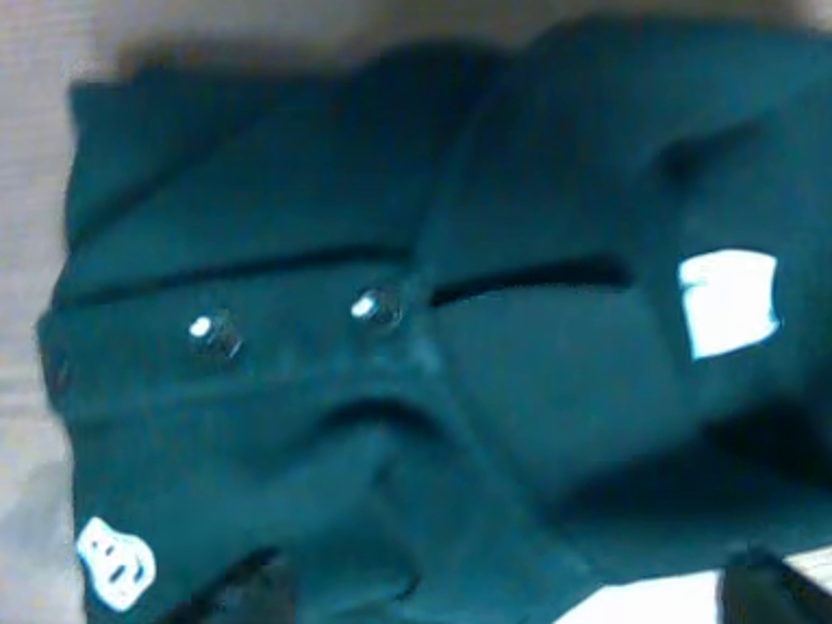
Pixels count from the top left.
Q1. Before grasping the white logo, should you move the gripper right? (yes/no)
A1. no

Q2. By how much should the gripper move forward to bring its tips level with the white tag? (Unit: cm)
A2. roughly 12.9 centimetres

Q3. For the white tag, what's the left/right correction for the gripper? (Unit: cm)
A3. 6.7 centimetres to the right

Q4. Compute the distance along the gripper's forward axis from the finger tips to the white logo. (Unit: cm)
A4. roughly 7.2 centimetres

